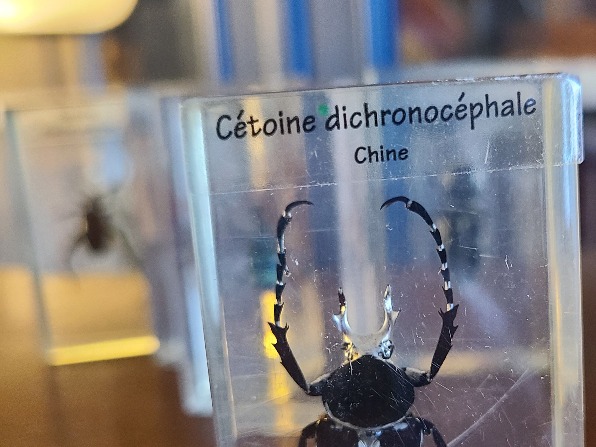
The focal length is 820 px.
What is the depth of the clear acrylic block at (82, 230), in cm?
24.5
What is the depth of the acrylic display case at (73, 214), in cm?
24.5
